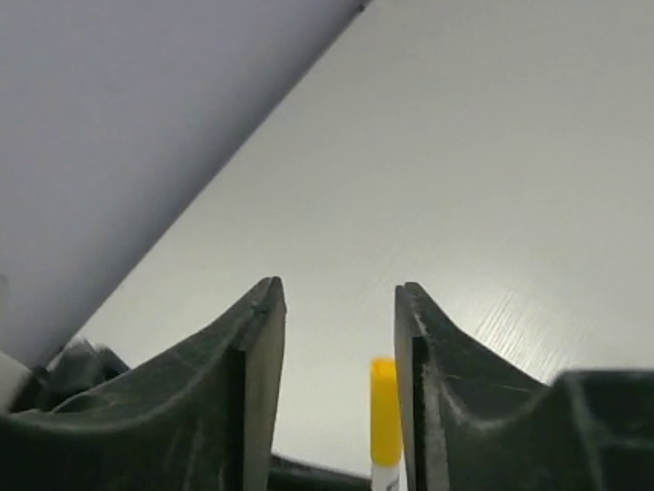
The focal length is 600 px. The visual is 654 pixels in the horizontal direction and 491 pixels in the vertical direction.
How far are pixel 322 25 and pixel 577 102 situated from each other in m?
0.43

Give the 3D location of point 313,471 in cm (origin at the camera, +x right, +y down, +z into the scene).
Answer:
(-0.5, 8.1, 22.0)

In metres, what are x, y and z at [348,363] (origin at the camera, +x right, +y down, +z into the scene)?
(0.018, 0.099, 0.510)

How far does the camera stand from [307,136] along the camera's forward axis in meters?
0.71

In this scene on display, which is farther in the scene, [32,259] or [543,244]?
[32,259]

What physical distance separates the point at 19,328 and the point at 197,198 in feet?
0.82

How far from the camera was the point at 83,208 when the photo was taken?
2.332 ft

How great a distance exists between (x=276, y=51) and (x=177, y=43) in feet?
0.48

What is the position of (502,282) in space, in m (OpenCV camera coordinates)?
(0.144, 0.030, 0.485)

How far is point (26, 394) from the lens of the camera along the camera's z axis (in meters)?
0.20

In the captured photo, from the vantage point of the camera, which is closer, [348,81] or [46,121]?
[46,121]

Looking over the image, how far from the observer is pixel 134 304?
0.68 metres

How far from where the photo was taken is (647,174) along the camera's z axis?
476 millimetres

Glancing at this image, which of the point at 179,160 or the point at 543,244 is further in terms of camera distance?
the point at 179,160

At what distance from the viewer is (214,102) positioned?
2.548 feet

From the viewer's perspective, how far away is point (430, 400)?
0.312 ft

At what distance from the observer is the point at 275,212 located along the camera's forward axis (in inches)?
26.03

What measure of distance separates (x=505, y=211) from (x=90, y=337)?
0.47 metres

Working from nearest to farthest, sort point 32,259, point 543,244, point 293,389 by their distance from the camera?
point 543,244, point 293,389, point 32,259

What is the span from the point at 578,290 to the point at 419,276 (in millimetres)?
134

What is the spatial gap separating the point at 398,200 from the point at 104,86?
35.9 cm

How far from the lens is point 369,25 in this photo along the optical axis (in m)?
0.79

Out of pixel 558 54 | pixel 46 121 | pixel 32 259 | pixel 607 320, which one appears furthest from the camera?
pixel 32 259
